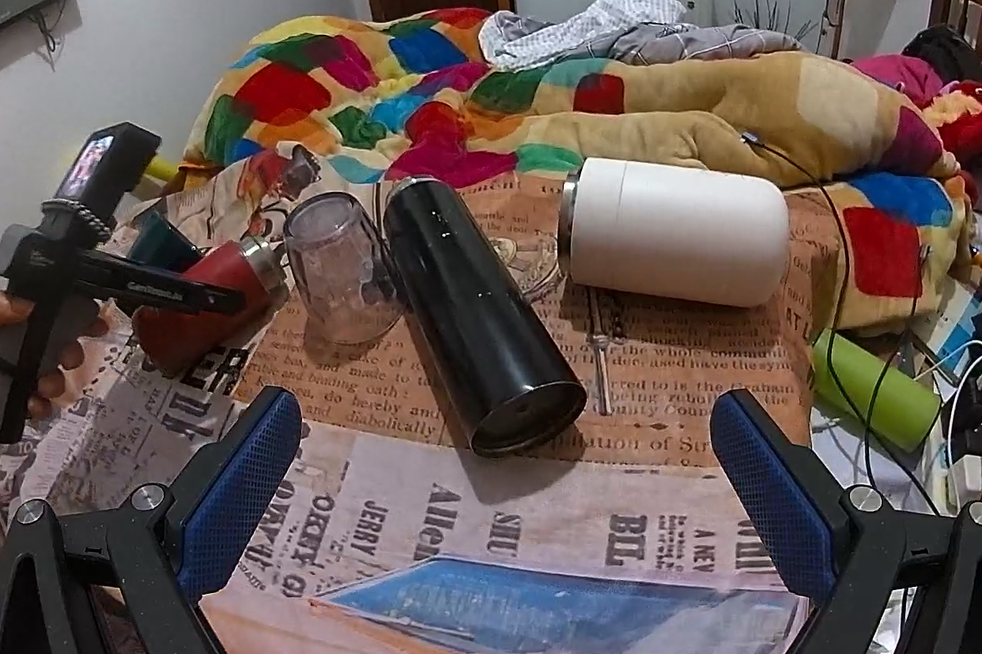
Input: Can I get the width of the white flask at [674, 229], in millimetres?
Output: 79 millimetres
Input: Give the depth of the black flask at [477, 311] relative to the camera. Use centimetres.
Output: 24.9 centimetres
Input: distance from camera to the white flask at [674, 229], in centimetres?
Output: 26.3 centimetres
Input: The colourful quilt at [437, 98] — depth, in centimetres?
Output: 76.7 centimetres
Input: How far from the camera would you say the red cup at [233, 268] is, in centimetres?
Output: 32.9 centimetres
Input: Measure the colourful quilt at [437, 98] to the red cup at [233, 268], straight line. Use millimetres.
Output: 523 millimetres
